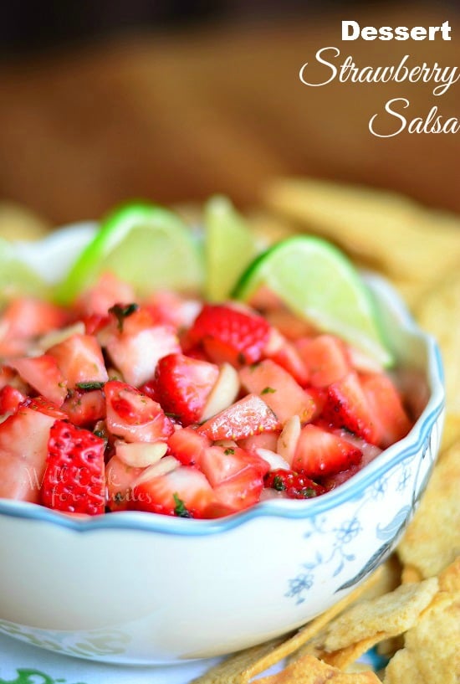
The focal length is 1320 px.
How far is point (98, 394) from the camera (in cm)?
31.4
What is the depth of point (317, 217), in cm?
45.1
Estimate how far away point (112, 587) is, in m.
0.282
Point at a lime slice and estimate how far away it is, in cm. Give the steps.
Location: (319, 290)
Endpoints: (263, 254), (392, 357)
Size in pixels = √((392 − 263)² + (357 − 254)²) = 165 px
Actual size ≈ 4.8 cm
Depth = focal length × actual size / size in pixels = 1320 × 4.8 / 165 = 38.4 cm
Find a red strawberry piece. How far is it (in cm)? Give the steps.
Location: (74, 470)
Endpoints: (70, 423), (77, 512)
Size in pixels = √((77 − 70)² + (512 − 423)²) = 89 px
Actual size ≈ 2.0 cm
Depth = focal length × actual size / size in pixels = 1320 × 2.0 / 89 = 29.7 cm
